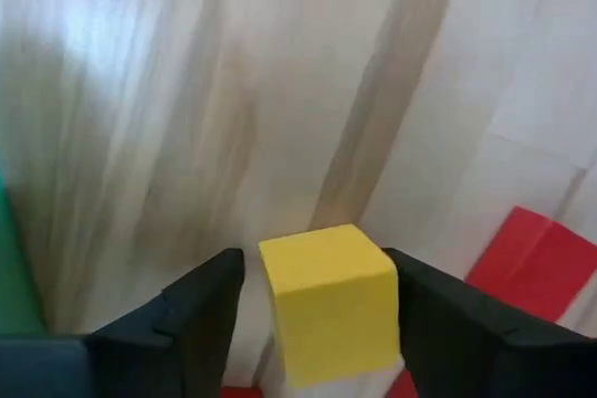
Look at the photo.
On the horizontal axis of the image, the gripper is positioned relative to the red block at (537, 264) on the left.
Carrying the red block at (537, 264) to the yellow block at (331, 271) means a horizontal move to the left in the frame.
